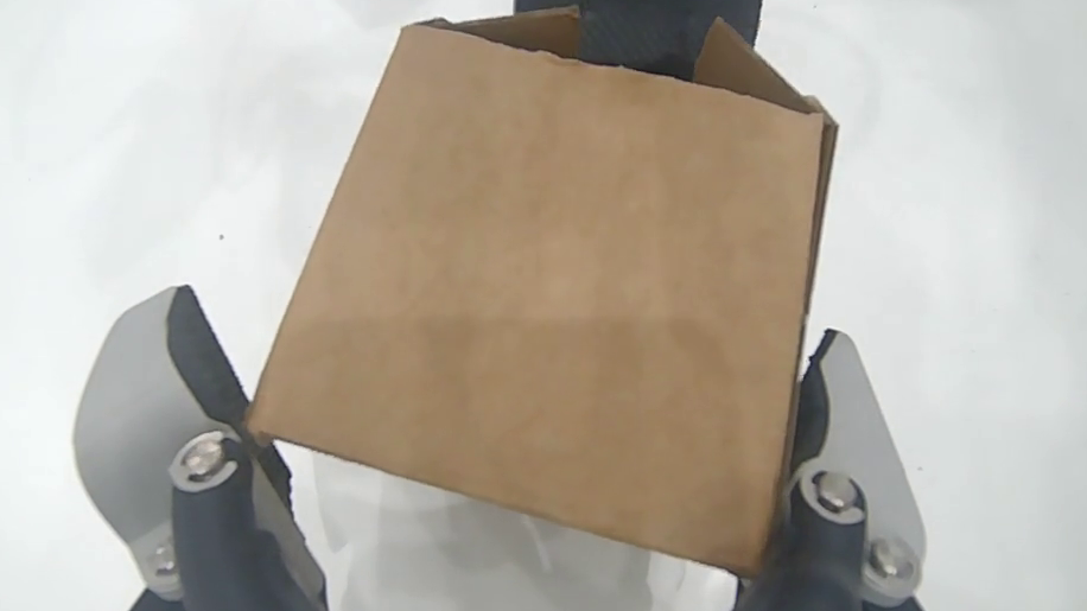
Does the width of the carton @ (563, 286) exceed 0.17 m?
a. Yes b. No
b
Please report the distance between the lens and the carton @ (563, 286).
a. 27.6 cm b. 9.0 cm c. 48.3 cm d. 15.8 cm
b
